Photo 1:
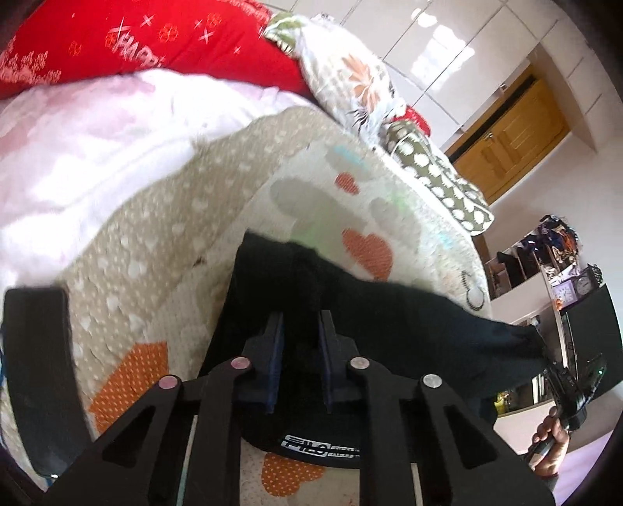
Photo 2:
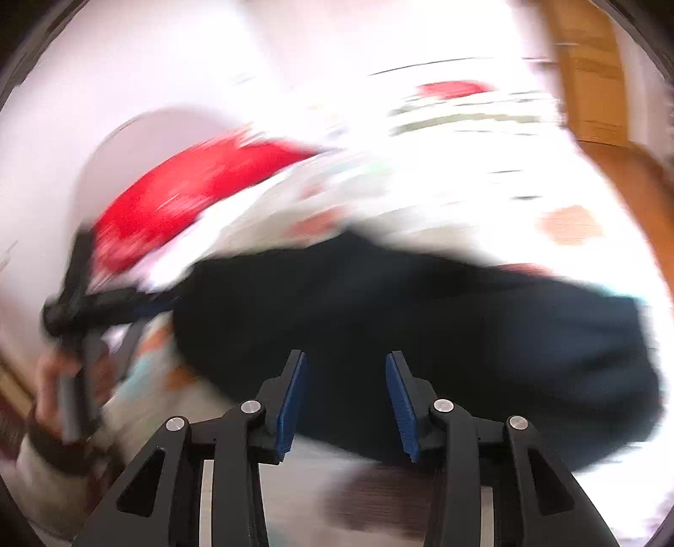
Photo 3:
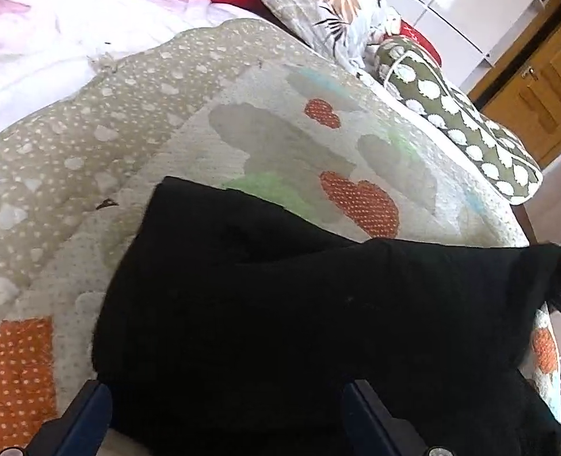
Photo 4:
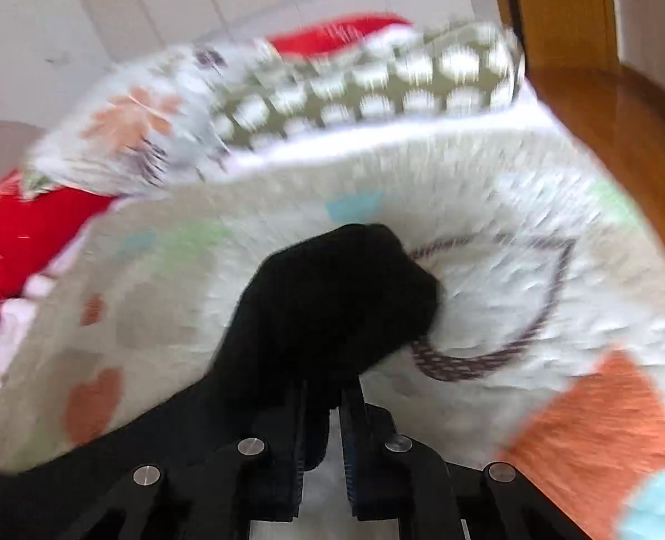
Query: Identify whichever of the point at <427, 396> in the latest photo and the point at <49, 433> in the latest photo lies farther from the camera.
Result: point at <49, 433> in the latest photo
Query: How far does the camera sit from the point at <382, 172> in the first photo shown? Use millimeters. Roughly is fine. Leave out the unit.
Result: 494
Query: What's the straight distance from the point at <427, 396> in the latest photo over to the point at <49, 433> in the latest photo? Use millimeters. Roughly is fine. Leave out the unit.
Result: 336
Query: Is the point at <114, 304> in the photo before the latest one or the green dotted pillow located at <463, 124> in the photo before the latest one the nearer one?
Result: point at <114, 304> in the photo before the latest one
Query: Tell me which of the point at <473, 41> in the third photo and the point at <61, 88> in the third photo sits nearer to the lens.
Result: point at <61, 88> in the third photo
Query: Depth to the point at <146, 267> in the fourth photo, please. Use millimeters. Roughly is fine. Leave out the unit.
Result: 321
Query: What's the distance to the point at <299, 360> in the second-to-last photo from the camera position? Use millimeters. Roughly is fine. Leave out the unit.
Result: 161
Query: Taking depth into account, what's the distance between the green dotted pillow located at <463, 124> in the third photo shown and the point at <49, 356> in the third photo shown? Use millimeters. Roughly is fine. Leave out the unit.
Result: 697
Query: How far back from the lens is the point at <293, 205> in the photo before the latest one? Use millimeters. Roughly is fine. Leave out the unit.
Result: 279
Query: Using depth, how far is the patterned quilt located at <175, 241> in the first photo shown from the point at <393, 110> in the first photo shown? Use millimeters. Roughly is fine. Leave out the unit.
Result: 802
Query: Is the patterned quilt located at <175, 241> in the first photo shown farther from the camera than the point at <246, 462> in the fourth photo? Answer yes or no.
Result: Yes
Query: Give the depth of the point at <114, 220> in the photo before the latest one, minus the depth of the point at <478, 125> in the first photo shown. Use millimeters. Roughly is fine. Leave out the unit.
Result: -1611
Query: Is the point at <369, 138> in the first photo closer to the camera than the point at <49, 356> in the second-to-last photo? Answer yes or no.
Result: No
